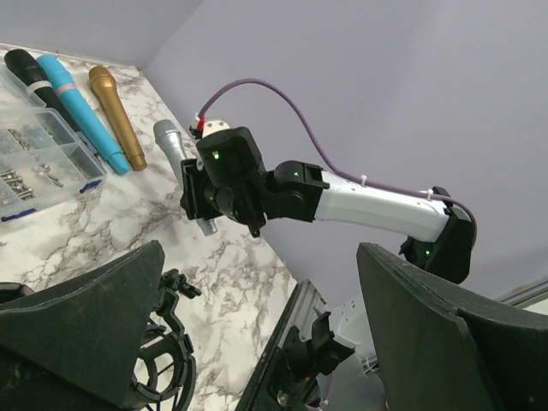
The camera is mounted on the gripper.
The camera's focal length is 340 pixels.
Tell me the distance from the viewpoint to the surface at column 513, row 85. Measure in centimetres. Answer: Approximately 68.7 cm.
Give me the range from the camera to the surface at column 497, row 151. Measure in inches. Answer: Around 28.7 in.
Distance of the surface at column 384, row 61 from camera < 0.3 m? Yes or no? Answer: No.
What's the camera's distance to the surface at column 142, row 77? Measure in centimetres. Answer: 87.2 cm, roughly.
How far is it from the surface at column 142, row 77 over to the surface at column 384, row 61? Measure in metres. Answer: I'd say 0.606 m.
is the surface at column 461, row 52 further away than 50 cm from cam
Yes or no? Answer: Yes.
